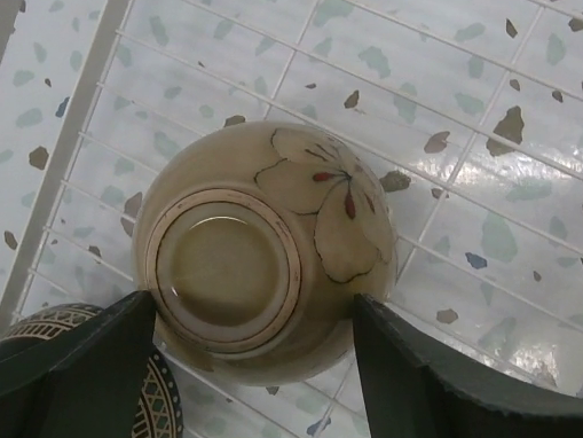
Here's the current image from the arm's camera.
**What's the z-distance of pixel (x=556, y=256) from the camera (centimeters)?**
Roughly 21.6 cm.

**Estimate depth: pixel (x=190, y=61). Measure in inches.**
10.0 in from the camera.

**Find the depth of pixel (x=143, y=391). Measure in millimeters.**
About 193 mm from the camera.

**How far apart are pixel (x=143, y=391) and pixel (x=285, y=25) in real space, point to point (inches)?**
Straight line: 7.7 in.

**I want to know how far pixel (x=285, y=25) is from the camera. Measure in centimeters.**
That's 24.1 cm.

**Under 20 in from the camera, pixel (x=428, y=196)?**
yes

